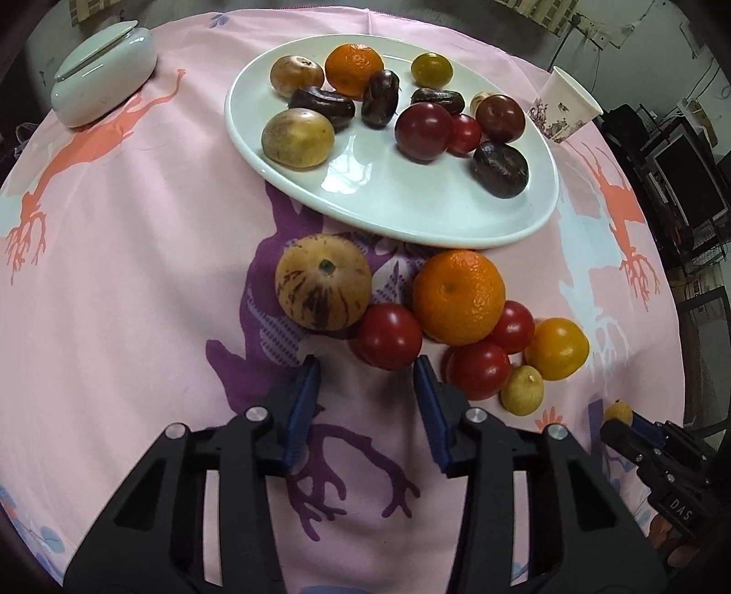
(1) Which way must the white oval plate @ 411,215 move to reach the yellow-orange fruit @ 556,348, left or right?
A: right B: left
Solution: A
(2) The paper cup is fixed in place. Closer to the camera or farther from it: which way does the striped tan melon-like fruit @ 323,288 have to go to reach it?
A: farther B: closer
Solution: A
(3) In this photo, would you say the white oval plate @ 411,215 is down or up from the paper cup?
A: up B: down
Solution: B
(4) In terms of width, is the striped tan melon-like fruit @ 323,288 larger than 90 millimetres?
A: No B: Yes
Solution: A
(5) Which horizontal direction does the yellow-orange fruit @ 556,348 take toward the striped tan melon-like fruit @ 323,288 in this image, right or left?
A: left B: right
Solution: A
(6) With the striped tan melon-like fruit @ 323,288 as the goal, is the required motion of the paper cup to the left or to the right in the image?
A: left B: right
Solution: A
